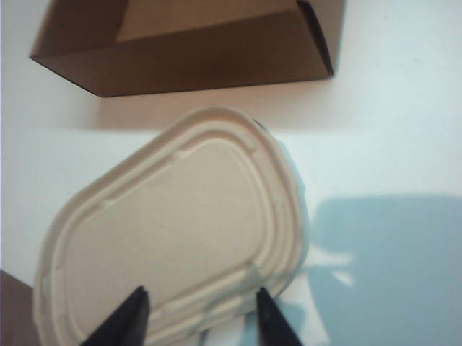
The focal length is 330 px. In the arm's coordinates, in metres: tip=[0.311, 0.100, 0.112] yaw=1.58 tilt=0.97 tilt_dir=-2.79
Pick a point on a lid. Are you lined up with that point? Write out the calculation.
Lid: at (195, 220)
Spot straight below the gripper: (293, 297)
Error right in the picture: about -0.061 m
Error up in the picture: about 0.044 m
Picture right, in the arm's axes = (cos(yaw), sin(yaw)) = (cos(1.58), sin(1.58)) = (-0.009, 1.000)
Picture up, in the arm's axes = (-sin(yaw), cos(yaw)) = (-1.000, -0.009)
Move = error right * picture right + error up * picture up = -0.061 * (-0.009, 1.000) + 0.044 * (-1.000, -0.009) = (-0.043, -0.061) m
Target = tip + move = (0.311, 0.100) + (-0.043, -0.061) = (0.268, 0.039) m
Length of the move = sqrt((-0.043)^2 + (-0.061)^2) = 0.075 m
Lined up (within 0.02 m)? 0.075 >= 0.02, so no
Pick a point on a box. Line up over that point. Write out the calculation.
Box: at (116, 47)
Spot straight below the gripper: (293, 297)
Error right in the picture: about -0.085 m
Error up in the picture: about 0.139 m
Picture right, in the arm's axes = (cos(yaw), sin(yaw)) = (cos(1.58), sin(1.58)) = (-0.009, 1.000)
Picture up, in the arm's axes = (-sin(yaw), cos(yaw)) = (-1.000, -0.009)
Move = error right * picture right + error up * picture up = -0.085 * (-0.009, 1.000) + 0.139 * (-1.000, -0.009) = (-0.138, -0.086) m
Target = tip + move = (0.311, 0.100) + (-0.138, -0.086) = (0.173, 0.014) m
Length of the move = sqrt((-0.138)^2 + (-0.086)^2) = 0.163 m
Lined up before the move (within 0.02 m)? 0.163 >= 0.02, so no
